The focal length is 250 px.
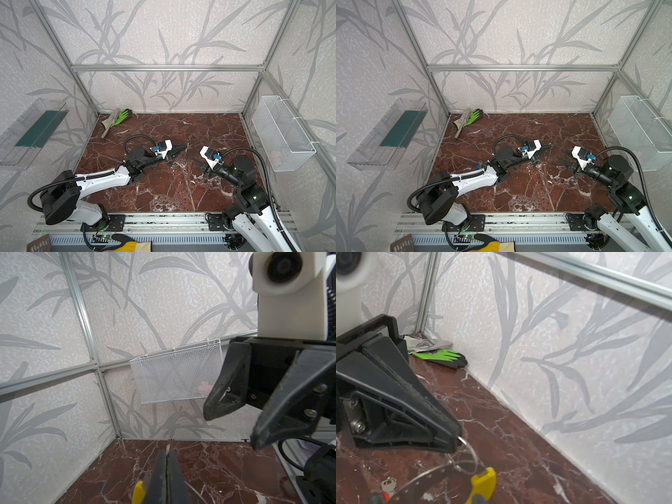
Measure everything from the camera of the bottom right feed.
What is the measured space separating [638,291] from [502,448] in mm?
408

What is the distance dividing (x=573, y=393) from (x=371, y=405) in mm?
622

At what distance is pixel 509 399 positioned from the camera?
2.669ft

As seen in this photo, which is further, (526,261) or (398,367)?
(526,261)

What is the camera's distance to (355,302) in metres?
0.14

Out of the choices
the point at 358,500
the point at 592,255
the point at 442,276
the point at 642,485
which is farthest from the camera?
the point at 442,276

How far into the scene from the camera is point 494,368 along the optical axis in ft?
2.74

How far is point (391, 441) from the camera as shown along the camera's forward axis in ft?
0.49

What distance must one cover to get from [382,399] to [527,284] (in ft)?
2.15

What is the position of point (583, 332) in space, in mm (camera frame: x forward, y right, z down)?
(674, 174, -103)

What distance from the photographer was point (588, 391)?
2.286 ft

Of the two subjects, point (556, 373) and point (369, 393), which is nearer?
point (369, 393)

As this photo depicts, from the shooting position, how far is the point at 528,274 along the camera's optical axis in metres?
0.71

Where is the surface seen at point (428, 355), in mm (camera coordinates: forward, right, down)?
(812, -255, -71)

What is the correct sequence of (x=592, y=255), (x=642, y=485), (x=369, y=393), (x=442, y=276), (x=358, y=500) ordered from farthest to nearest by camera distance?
(x=442, y=276) > (x=642, y=485) > (x=592, y=255) > (x=358, y=500) > (x=369, y=393)

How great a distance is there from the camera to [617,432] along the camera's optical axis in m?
0.68

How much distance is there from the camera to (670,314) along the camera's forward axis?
1.920 ft

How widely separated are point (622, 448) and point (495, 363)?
1.214 ft

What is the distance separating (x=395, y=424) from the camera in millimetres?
153

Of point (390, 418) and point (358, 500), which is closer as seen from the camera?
point (390, 418)

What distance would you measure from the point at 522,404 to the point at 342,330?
2.234 ft

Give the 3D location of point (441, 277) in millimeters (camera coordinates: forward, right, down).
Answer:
(892, -228, -350)

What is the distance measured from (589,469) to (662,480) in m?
0.13
